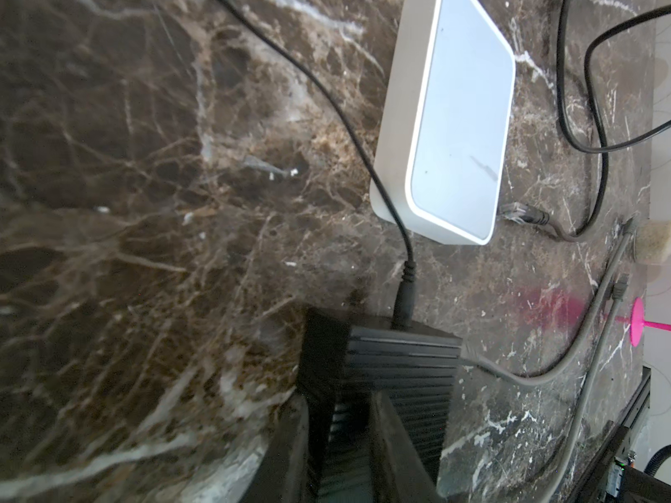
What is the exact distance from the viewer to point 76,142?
7.3 cm

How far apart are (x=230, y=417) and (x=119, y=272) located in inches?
2.21

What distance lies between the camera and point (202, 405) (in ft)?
0.300

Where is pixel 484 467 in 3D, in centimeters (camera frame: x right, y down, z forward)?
(10.4, 14.1, 19.5)

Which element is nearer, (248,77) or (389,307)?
(248,77)

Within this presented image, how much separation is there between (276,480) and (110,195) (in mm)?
79

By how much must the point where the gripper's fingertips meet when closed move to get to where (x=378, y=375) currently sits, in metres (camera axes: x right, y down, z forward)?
(0.015, -0.011, 0.002)

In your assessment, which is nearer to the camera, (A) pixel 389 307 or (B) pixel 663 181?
(A) pixel 389 307

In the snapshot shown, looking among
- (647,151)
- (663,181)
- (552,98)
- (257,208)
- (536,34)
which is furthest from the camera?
(663,181)

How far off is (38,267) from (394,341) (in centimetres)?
10.2

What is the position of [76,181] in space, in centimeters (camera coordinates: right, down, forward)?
(-6.7, -1.7, 7.3)

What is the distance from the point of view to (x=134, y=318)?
3.17 inches

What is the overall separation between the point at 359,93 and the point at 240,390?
120 millimetres

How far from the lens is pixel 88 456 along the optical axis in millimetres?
76

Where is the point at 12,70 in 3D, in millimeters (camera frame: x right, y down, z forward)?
(-75, -40, 66)

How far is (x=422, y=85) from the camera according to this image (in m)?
0.114

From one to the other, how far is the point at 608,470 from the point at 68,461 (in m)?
0.524

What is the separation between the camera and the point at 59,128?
0.071 meters

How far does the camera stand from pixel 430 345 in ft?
0.362

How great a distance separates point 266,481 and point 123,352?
52 mm

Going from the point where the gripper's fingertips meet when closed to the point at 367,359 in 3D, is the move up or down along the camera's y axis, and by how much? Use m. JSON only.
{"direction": "up", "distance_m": 0.017}

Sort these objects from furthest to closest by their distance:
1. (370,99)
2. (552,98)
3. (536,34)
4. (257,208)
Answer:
1. (552,98)
2. (536,34)
3. (370,99)
4. (257,208)

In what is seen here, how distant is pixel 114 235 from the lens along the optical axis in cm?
7.8

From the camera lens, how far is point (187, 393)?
3.49 inches

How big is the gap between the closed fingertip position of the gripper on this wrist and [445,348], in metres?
0.052

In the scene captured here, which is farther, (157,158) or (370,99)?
(370,99)

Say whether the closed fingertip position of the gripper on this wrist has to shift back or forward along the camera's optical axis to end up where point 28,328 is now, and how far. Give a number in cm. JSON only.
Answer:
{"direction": "back", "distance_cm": 2.5}
